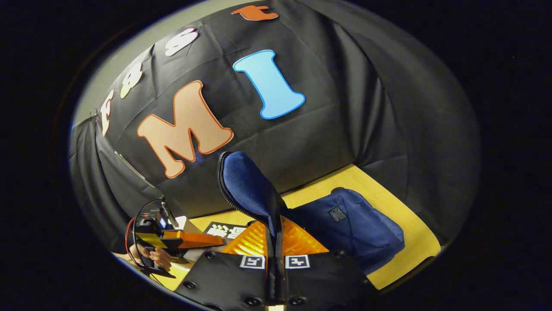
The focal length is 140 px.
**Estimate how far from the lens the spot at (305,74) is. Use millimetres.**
Around 376 millimetres.

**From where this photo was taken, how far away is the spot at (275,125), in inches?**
That's 17.6 inches.

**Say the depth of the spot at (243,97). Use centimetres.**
It's 39.8 centimetres away.

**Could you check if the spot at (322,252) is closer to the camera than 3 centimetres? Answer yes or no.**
No.

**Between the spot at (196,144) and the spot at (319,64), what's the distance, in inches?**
About 21.5 inches.

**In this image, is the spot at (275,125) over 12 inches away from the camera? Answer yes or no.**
Yes.

